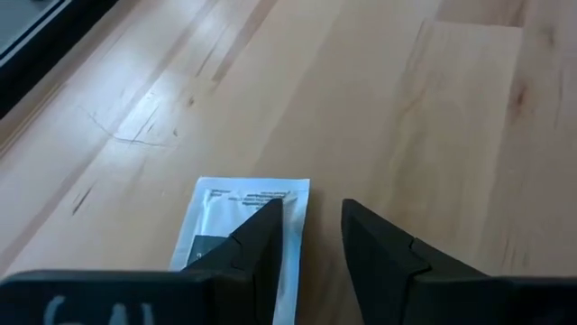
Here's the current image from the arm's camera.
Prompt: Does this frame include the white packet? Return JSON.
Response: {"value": true}

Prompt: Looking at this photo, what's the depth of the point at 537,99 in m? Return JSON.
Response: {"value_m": 0.102}

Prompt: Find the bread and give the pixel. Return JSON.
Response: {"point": null}

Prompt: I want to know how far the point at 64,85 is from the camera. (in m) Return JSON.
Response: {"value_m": 0.172}

